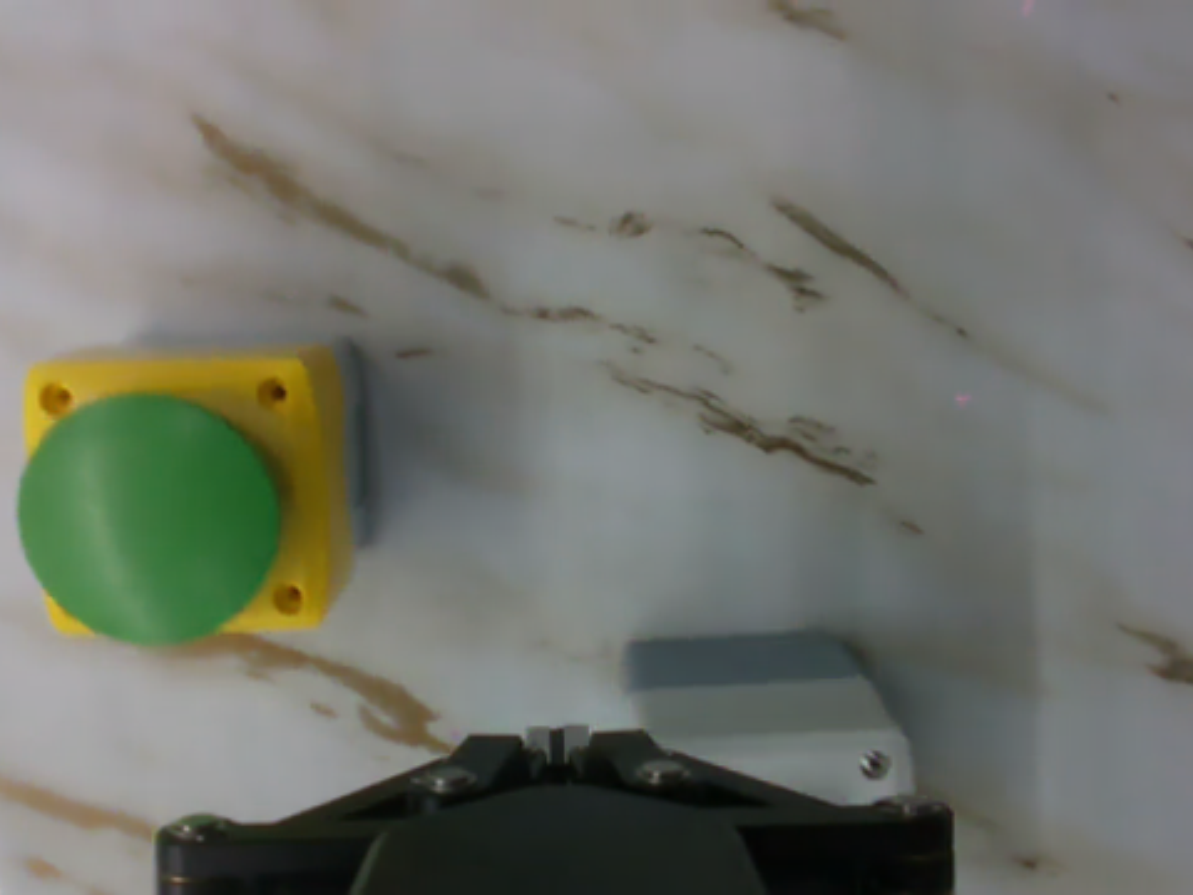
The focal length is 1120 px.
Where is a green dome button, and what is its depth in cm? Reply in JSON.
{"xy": [147, 495], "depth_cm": 25.9}
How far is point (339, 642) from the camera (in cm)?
36.0
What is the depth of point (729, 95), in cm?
33.2
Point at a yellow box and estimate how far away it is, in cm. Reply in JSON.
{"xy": [274, 389], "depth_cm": 28.4}
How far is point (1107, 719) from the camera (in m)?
0.369
